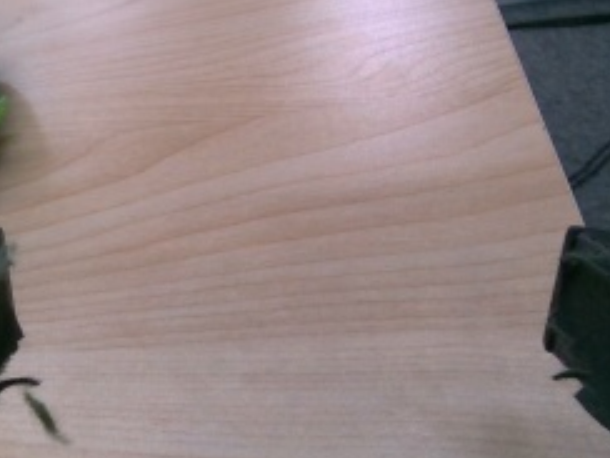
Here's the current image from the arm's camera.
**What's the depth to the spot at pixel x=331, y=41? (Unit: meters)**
Around 0.212 meters.

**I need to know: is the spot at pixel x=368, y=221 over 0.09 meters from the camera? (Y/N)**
Y

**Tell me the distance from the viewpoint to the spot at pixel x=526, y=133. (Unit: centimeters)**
17.3 centimeters or so.

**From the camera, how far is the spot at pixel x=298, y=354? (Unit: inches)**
About 5.5 inches from the camera.

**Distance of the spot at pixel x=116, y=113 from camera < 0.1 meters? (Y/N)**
N

